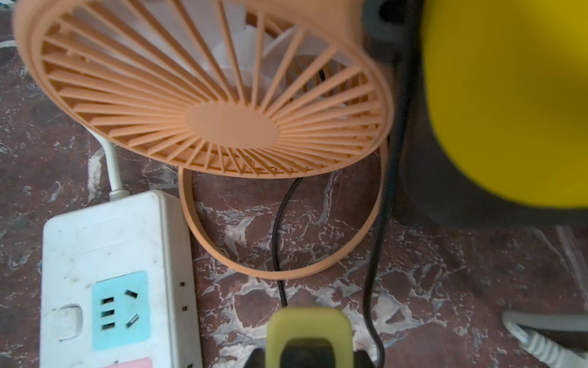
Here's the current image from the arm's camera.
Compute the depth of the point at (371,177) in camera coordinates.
184 millimetres
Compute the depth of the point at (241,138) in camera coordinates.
126 millimetres
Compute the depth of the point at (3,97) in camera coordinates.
259 millimetres
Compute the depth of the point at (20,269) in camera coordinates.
208 millimetres
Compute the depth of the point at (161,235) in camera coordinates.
165 millimetres
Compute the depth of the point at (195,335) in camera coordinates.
166 millimetres
